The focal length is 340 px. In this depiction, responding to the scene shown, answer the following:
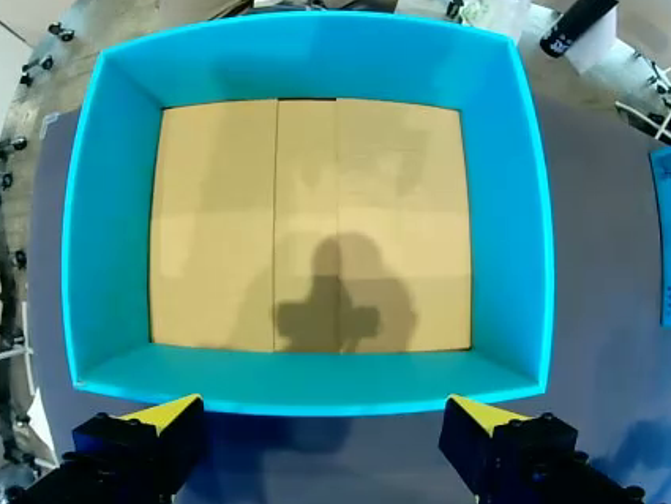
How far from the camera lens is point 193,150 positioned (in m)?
0.34

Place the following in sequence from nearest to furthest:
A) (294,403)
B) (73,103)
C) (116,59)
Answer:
(294,403) → (116,59) → (73,103)

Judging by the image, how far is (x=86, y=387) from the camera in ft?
0.62

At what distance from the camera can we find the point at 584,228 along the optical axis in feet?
1.17

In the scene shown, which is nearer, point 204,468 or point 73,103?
point 204,468

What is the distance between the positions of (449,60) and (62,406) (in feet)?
2.09

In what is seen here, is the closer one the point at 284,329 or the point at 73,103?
the point at 284,329

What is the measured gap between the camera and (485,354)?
0.30 metres

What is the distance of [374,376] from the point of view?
0.843 ft

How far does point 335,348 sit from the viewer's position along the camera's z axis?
1.090ft

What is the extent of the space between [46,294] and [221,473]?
0.34 meters

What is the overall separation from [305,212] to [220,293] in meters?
0.12

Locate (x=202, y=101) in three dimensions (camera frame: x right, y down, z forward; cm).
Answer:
(-15.3, -17.8, 34.1)

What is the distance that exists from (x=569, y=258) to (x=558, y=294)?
0.05m

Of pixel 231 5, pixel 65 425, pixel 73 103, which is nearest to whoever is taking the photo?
pixel 65 425

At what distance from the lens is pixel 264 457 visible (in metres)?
0.33

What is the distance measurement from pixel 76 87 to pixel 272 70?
161.1 centimetres

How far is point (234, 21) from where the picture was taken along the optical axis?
216 mm

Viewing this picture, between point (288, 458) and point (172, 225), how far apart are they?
11.60 inches

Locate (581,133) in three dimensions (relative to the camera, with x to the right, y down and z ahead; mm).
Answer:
(359, -179, 367)

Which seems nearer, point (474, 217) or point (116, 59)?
point (116, 59)

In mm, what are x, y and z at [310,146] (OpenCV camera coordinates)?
(-27, -114, 346)

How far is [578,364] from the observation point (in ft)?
1.13
